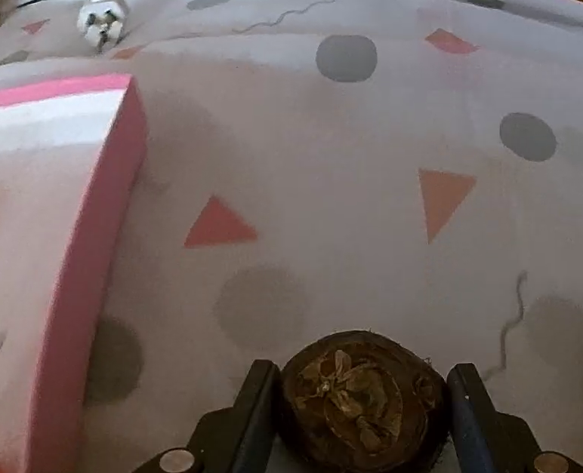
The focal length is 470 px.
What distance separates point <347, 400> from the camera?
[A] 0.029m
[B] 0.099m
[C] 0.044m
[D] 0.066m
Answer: [B]
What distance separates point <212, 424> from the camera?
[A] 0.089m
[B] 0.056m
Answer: [A]
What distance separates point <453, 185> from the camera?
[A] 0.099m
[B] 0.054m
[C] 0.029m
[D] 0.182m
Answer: [D]
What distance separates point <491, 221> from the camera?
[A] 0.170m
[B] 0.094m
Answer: [A]
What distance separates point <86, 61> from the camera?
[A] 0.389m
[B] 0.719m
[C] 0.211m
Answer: [C]
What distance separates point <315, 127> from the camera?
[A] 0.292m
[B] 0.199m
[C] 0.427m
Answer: [B]
